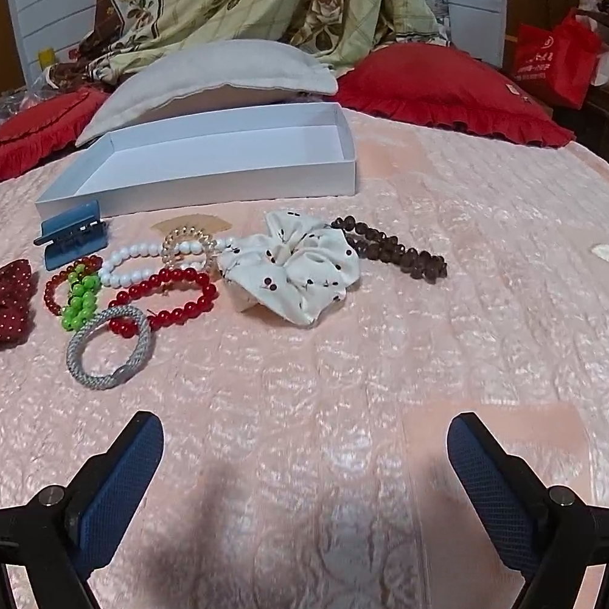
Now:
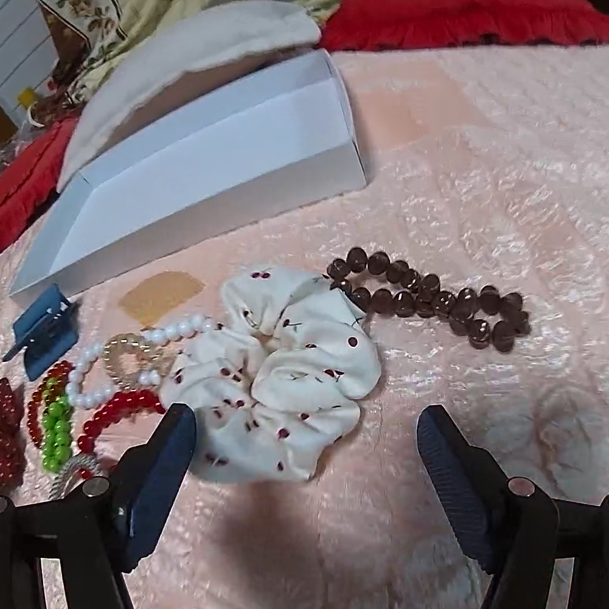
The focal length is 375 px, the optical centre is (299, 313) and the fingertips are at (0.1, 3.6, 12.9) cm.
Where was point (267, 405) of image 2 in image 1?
[293, 273]
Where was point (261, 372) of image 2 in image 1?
[293, 256]
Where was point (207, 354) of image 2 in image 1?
[257, 243]
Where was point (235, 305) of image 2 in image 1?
[273, 226]
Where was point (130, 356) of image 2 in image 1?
[165, 257]
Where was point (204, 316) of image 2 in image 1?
[233, 240]
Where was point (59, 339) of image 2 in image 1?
[86, 243]
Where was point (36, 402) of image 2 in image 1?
[55, 282]
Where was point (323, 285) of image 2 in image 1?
[330, 227]
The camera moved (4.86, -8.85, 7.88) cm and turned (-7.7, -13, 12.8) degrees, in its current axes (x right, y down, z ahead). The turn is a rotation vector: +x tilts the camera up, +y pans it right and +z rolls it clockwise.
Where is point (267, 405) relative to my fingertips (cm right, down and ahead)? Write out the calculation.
Match in image 1: (293, 273)
Lens distortion: small
Without the rotation = (293, 273) rotated by (7.7, 13, -12.8) degrees = (365, 213)
Shift in y = 213 − 405 = -192 px
Pixels from centre = 213 − 313 = -100 px
Depth = (focal length × move down − pixels from centre × move ahead) ÷ shift = (375 × (-8.85) − (-100) × 7.88) ÷ (-192) = (-3318.75 − (-788)) ÷ (-192) = -2530.75 ÷ (-192) = 13.2 cm
Right of the camera = (x − centre x) × depth ÷ focal length = (267 − 299) × 13.2 ÷ 375 = -1.1 cm
Down from the camera = (y − centre y) × depth ÷ focal length = (405 − 313) × 13.2 ÷ 375 = 3.2 cm
Offset = (right, down, depth) − fingertips = (-1.1, 3.2, 13.2) − (0.1, 3.6, 12.9) = (-1.2, -0.4, 0.3) cm
Would the fingertips close on that exact spot? yes
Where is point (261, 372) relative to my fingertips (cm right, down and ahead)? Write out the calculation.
Match in image 1: (293, 256)
Lens distortion: small
Without the rotation = (293, 256) rotated by (7.7, 13, -12.8) degrees = (361, 195)
Shift in y = 195 − 372 = -177 px
Pixels from centre = 195 − 313 = -118 px
Depth = (focal length × move down − pixels from centre × move ahead) ÷ shift = (375 × (-8.85) − (-118) × 7.88) ÷ (-177) = (-3318.75 − (-929.84)) ÷ (-177) = -2388.91 ÷ (-177) = 13.5 cm
Right of the camera = (x − centre x) × depth ÷ focal length = (261 − 299) × 13.5 ÷ 375 = -1.4 cm
Down from the camera = (y − centre y) × depth ÷ focal length = (372 − 313) × 13.5 ÷ 375 = 2.1 cm
Offset = (right, down, depth) − fingertips = (-1.4, 2.1, 13.5) − (0.1, 3.6, 12.9) = (-1.5, -1.5, 0.6) cm
Would the fingertips close on that exact spot? maybe
